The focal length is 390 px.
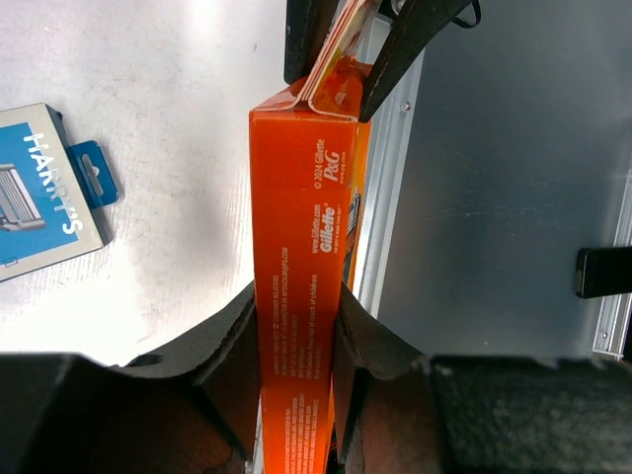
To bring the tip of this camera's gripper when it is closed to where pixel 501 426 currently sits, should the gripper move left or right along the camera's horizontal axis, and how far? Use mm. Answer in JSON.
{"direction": "right", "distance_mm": 20}

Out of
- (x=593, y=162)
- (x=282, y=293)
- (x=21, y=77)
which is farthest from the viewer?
(x=593, y=162)

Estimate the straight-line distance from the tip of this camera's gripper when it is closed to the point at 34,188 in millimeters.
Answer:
241

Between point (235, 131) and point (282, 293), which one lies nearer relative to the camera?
point (282, 293)

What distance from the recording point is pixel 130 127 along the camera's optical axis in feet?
1.073

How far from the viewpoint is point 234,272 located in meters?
0.375

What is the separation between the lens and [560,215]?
55.2 cm

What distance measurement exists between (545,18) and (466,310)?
39.5 centimetres

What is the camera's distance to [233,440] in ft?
0.258

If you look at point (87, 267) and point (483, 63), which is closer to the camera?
point (87, 267)

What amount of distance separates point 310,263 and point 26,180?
0.272 metres

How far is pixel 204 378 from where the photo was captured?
0.061m

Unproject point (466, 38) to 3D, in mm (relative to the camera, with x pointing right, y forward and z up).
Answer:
(181, 456, 241)

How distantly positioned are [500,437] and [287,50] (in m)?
0.114

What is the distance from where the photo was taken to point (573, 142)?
547 millimetres

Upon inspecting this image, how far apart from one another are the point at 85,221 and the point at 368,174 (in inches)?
10.78

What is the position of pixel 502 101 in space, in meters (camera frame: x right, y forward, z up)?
(0.238, 0.487, 0.177)

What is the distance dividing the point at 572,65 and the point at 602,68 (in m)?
0.066

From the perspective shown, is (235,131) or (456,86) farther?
(456,86)

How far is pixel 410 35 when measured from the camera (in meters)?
0.098

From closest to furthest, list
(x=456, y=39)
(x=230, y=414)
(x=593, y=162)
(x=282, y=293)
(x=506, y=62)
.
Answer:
(x=230, y=414) < (x=282, y=293) < (x=456, y=39) < (x=506, y=62) < (x=593, y=162)

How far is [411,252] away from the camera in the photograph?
45.7cm

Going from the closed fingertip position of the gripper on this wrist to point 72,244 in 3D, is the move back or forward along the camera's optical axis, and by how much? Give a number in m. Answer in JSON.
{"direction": "forward", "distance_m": 0.139}

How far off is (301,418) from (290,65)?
0.390ft

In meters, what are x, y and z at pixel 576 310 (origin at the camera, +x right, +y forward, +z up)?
(0.404, 0.591, -0.106)

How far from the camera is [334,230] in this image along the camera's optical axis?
9.8cm

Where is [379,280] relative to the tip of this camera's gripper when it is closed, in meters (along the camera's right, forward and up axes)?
(0.080, 0.294, -0.028)
